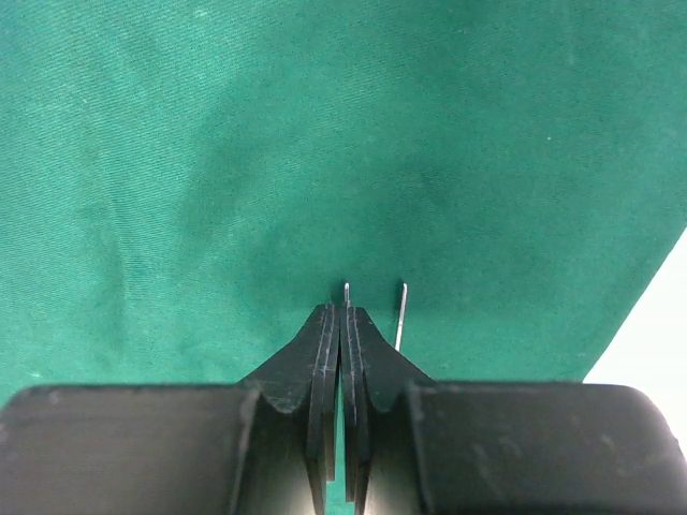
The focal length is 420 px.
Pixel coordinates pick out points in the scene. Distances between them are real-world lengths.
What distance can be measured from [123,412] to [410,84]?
0.344ft

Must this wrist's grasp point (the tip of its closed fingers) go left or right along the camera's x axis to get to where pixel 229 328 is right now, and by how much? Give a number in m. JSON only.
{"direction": "left", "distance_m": 0.040}

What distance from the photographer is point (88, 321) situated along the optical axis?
0.524 ft

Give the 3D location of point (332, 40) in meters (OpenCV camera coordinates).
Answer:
(-0.002, -0.055, 0.107)

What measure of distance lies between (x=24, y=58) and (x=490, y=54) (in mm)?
122

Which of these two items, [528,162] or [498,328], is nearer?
[528,162]

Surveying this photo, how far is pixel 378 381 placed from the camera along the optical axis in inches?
3.13

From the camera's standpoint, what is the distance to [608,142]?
0.120m

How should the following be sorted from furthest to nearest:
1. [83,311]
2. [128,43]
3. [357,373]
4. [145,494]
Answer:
[83,311] > [128,43] > [357,373] > [145,494]

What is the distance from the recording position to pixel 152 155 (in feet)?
0.406

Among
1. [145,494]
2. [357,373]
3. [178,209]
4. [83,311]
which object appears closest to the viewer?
[145,494]

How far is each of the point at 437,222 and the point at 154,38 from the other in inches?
3.72

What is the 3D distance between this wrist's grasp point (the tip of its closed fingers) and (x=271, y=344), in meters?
0.033

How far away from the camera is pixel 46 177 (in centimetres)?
12.8

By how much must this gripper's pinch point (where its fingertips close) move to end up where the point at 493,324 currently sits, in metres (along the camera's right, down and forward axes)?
(0.059, 0.007, 0.008)

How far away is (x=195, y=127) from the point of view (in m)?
0.119

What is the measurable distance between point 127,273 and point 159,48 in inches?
3.01

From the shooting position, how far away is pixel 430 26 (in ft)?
0.344

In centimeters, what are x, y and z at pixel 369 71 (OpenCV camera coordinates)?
(0.7, -4.9, 11.1)

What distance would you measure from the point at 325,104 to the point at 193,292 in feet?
0.267

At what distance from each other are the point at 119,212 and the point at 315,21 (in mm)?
84

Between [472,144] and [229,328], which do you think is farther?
[229,328]

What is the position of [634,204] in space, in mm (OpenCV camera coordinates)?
(92, -16, 130)

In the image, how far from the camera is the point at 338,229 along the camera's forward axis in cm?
13.6

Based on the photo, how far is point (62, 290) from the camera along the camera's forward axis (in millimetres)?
152

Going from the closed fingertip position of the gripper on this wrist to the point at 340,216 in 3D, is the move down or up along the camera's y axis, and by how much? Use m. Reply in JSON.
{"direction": "up", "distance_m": 0.031}

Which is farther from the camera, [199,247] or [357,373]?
[199,247]
